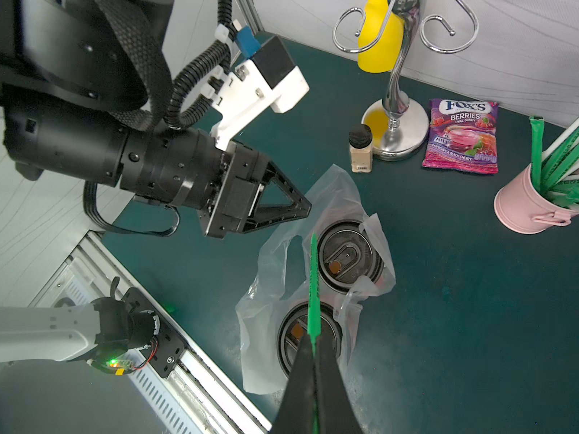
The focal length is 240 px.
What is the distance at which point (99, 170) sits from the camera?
0.17 m

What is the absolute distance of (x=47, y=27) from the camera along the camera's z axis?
0.410 feet

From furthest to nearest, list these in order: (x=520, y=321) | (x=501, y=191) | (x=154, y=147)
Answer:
1. (x=501, y=191)
2. (x=520, y=321)
3. (x=154, y=147)

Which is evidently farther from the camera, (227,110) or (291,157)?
(291,157)

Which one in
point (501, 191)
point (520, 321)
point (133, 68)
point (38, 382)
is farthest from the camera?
point (38, 382)

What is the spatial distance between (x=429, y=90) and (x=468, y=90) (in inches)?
3.11

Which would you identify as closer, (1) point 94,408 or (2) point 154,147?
(2) point 154,147

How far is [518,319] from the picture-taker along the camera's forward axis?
372 millimetres

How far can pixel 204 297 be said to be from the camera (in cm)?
54.4

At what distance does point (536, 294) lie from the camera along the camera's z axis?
373mm

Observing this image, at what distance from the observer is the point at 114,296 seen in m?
0.56

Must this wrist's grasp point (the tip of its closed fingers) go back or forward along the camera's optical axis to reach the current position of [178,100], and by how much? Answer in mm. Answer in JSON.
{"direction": "forward", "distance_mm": 71}

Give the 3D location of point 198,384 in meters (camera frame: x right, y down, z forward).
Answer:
(-0.173, 0.302, 0.491)

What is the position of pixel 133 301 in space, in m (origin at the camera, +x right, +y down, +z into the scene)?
(-0.343, 0.173, 0.574)

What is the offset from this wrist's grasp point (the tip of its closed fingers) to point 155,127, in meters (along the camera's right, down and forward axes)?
(-0.097, -0.105, 0.074)

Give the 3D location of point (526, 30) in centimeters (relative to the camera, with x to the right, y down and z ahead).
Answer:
(39.5, -28.9, 36.7)

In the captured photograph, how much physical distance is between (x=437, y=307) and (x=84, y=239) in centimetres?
85.0

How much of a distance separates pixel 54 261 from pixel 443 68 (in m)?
1.02

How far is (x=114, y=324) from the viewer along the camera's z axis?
1.420 ft

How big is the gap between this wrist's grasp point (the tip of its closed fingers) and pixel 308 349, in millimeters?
12

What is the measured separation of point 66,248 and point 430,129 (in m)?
0.92

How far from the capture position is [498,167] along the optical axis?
447mm

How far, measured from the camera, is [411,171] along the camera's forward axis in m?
0.49

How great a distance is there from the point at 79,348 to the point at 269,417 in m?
0.32

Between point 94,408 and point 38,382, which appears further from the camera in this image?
point 38,382

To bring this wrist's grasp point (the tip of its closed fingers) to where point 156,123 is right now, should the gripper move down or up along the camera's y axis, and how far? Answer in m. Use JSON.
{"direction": "up", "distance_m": 0.106}

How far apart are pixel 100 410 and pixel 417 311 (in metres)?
0.65
